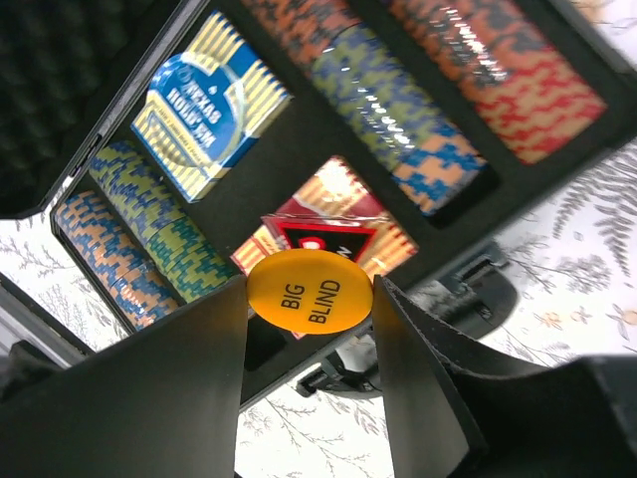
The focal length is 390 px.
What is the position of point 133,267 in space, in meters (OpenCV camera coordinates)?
(-0.126, 0.018, 0.266)

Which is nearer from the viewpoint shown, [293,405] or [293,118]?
[293,118]

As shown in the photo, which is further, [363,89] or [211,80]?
[211,80]

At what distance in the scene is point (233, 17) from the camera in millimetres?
217

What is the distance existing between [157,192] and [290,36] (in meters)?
0.13

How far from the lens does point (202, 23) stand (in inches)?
8.87

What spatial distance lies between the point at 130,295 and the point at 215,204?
8.8cm

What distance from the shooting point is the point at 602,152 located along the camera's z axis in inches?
6.84

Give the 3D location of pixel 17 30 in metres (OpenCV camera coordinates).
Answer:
(-0.157, -0.110, 0.203)

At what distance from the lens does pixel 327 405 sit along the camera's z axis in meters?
0.31

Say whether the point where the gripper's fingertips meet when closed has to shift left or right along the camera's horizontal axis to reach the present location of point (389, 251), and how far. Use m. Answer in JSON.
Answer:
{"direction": "right", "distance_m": 0.040}

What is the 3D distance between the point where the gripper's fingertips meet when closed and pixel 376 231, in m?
0.06

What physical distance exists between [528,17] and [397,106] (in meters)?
0.07

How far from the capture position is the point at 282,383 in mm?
255

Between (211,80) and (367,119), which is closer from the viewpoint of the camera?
(367,119)

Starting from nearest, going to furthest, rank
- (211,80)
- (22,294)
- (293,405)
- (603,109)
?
(603,109) → (211,80) → (293,405) → (22,294)

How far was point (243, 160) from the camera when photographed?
0.23m

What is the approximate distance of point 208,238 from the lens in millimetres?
251

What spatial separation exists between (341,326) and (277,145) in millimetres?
118

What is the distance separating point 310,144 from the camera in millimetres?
217

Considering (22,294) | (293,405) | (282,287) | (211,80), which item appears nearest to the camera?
(282,287)

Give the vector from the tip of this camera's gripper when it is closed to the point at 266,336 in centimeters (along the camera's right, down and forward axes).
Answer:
(-3.1, 4.5, 10.7)

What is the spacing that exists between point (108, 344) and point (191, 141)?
0.829 feet

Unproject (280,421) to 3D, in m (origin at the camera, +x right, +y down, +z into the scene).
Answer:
(-0.031, 0.152, 0.326)

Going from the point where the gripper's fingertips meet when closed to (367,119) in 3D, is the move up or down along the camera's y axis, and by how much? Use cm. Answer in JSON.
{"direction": "up", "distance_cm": 7.7}

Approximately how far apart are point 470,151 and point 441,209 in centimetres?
3.2

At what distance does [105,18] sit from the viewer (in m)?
0.22
